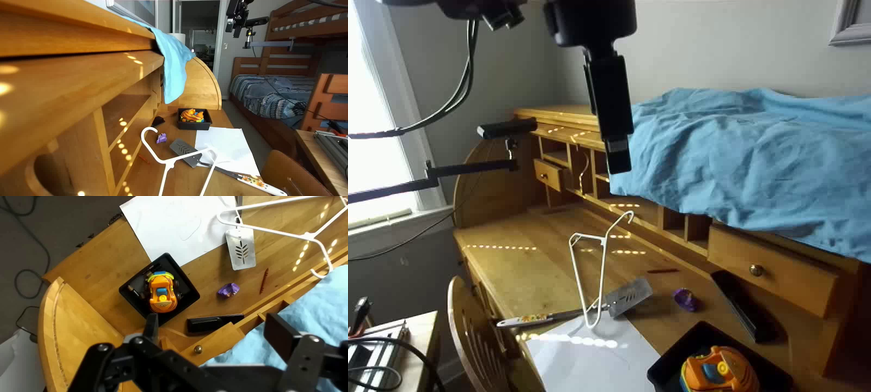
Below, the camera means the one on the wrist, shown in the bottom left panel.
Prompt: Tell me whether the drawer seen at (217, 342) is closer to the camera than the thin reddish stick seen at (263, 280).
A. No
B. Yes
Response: B.

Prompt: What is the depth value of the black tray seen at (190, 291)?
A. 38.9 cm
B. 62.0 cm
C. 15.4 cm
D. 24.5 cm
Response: B.

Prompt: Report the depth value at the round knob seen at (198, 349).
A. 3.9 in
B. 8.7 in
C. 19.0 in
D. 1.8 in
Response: C.

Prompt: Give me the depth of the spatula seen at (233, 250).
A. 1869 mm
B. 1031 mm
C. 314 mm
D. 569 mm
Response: D.

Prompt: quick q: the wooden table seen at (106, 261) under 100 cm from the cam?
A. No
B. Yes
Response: B.

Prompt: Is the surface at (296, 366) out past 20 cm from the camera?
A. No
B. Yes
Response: A.

